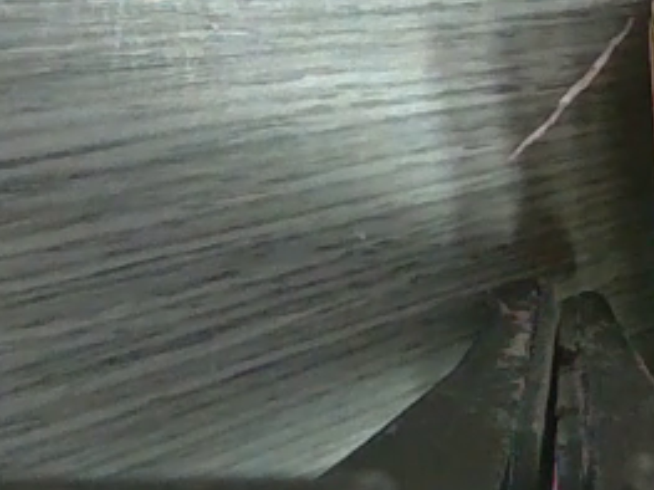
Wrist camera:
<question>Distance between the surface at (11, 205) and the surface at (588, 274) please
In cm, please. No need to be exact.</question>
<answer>The distance is about 8 centimeters.</answer>
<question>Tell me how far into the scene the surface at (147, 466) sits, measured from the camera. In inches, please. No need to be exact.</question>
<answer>About 5 inches from the camera.</answer>
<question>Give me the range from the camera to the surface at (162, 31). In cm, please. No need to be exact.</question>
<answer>The surface at (162, 31) sits about 10 centimeters away.</answer>
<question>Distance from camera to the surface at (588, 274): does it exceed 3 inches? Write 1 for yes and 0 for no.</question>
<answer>1</answer>
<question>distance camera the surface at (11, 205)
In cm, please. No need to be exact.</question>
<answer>Close to 10 centimeters.</answer>
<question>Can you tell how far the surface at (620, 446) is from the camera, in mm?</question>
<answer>84 millimeters or so.</answer>
